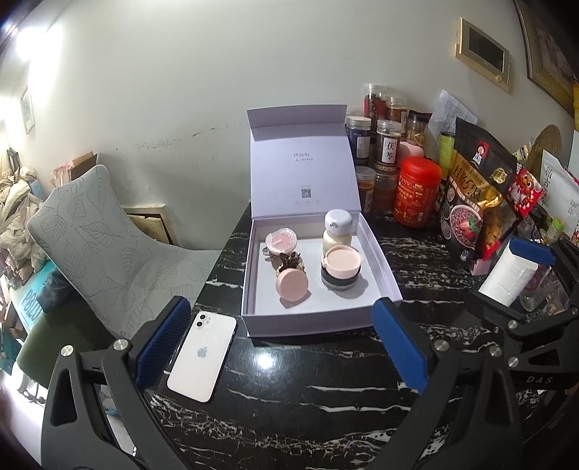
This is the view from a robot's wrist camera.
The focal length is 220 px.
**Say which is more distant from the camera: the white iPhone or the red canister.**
the red canister

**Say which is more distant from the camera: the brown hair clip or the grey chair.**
the grey chair

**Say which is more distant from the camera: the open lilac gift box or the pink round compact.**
the pink round compact

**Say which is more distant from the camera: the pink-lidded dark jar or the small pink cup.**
the small pink cup

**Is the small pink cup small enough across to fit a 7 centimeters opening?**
yes

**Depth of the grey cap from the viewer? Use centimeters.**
37.2 centimeters

